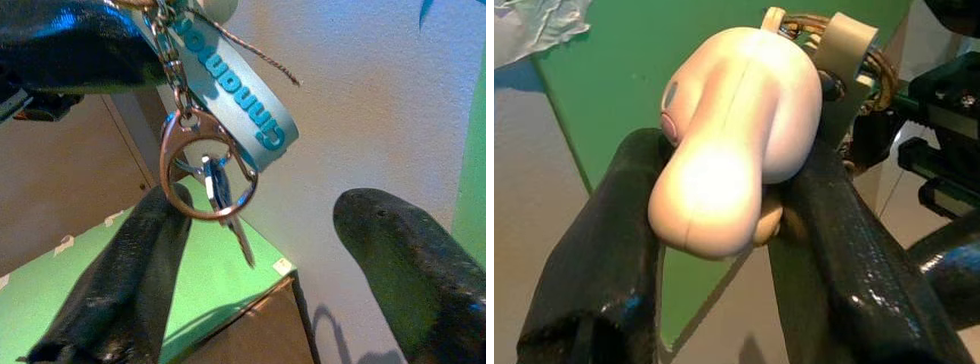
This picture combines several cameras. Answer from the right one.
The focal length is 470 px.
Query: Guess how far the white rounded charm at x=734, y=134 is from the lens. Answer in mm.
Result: 68 mm
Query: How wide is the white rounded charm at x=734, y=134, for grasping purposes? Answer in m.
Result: 0.025 m
